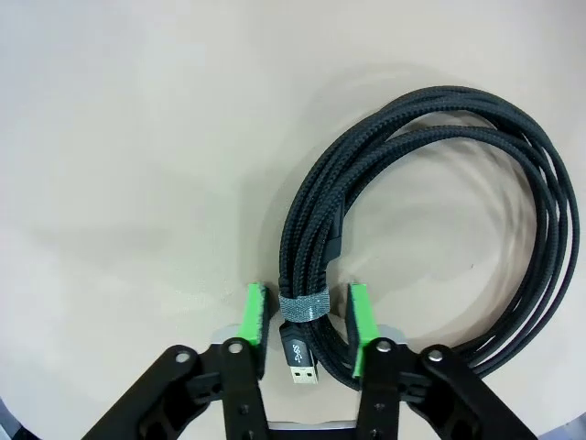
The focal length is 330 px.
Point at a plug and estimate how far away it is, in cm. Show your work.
Location: (299, 357)
Edge pixels: (285, 357), (310, 349)
Apparent span = sqrt((310 - 285)**2 + (357 - 349)**2) = 26 px
Actual span ~ 1.2 cm
Distance from the camera = focal length * actual span / apparent span = 330 * 1.2 / 26 = 15.2 cm
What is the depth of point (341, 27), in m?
0.122
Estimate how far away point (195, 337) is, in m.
0.164
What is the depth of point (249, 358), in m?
0.097
